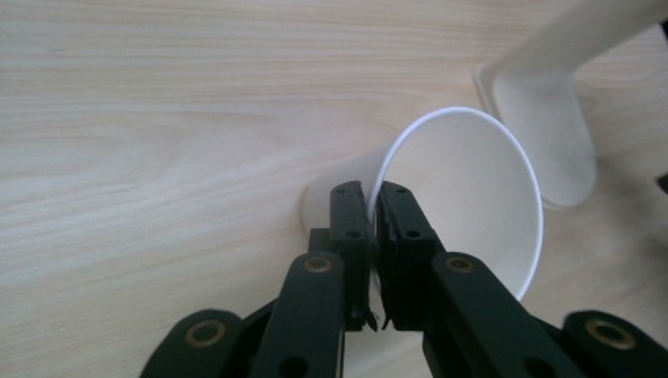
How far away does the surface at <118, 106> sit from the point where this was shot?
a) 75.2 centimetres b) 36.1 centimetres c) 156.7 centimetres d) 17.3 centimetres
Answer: d
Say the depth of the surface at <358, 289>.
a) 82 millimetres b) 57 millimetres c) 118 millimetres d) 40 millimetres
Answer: a
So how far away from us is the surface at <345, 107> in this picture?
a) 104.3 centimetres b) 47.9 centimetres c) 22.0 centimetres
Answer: c
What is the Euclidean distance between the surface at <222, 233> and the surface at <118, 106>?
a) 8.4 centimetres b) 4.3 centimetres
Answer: a
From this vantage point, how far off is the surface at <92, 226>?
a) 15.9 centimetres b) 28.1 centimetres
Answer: a
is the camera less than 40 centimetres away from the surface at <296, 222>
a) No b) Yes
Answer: b
